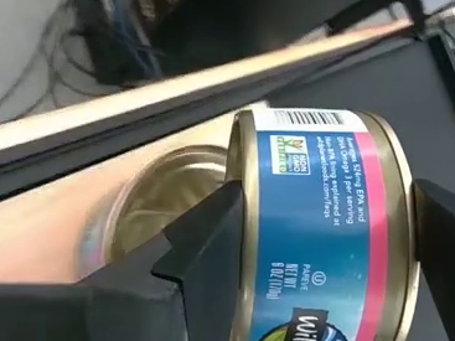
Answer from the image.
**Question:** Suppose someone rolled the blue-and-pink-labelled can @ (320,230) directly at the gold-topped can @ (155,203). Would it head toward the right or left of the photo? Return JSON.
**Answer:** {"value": "left"}

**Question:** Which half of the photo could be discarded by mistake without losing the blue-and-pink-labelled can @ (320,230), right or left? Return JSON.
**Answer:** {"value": "left"}

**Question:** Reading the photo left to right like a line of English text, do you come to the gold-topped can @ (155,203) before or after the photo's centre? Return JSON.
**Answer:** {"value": "before"}

